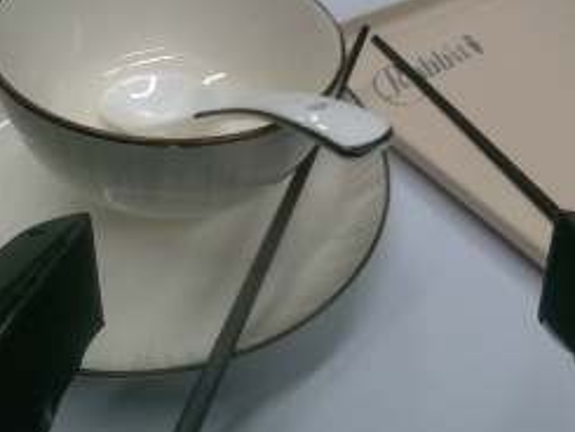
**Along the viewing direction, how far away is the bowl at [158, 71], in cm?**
About 20.6 cm from the camera.

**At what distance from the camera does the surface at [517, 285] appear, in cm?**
21.5 cm, roughly.

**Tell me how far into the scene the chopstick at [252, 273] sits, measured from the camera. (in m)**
It's 0.187 m away.

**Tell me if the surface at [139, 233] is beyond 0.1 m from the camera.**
yes

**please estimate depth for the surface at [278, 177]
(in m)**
That's 0.161 m.

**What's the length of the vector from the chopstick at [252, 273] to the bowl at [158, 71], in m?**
It comes to 0.092 m.

